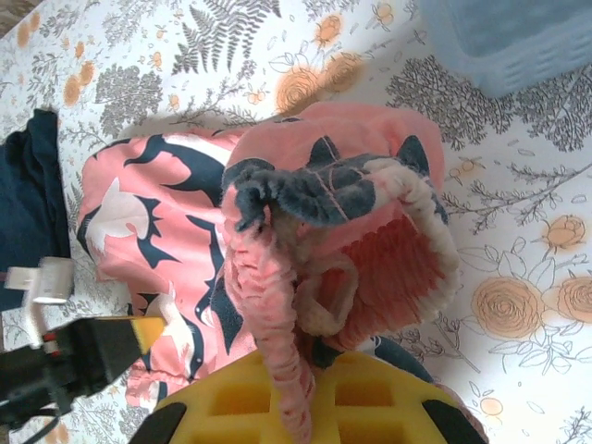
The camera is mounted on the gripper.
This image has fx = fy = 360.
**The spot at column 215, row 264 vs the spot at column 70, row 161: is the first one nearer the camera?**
Yes.

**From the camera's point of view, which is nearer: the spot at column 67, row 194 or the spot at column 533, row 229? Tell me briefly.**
The spot at column 533, row 229, it seems.

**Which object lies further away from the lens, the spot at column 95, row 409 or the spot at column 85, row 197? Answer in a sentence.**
That's the spot at column 95, row 409.

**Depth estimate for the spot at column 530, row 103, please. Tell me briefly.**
About 216 mm from the camera.

